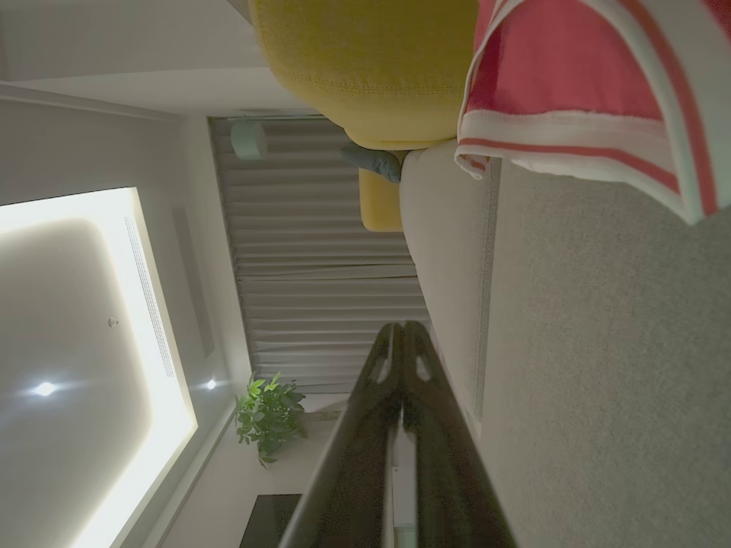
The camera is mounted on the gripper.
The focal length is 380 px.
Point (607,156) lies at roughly 124 mm from the camera.
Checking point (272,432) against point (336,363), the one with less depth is point (272,432).
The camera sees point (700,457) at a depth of 127 mm.
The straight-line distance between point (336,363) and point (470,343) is 3622 mm.
